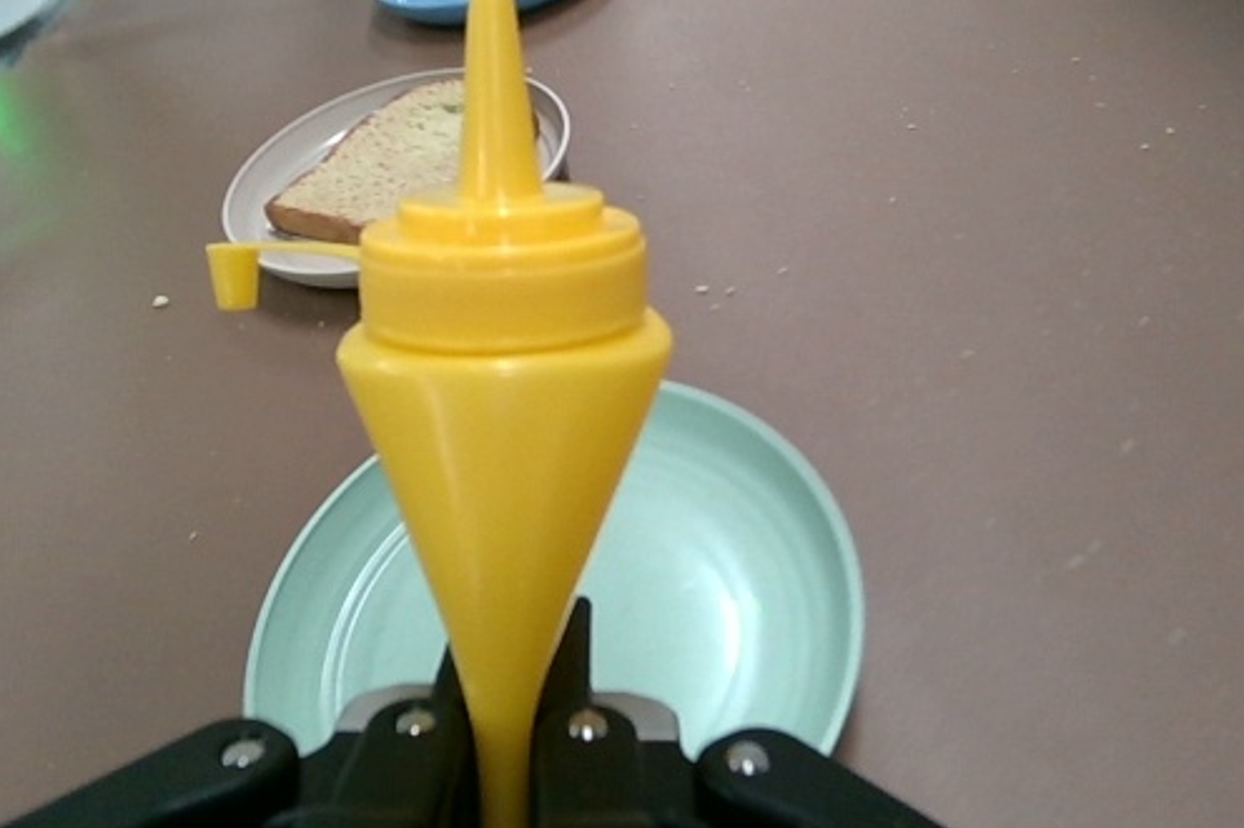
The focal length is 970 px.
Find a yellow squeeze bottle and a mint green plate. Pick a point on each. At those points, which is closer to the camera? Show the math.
Yellow squeeze bottle: at (502, 360), depth ≈ 11.3 cm
Mint green plate: at (721, 585), depth ≈ 32.6 cm
Depths: 11.3 < 32.6
Closer: yellow squeeze bottle
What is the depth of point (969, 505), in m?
0.340
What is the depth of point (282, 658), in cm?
32.2
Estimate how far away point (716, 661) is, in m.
0.307
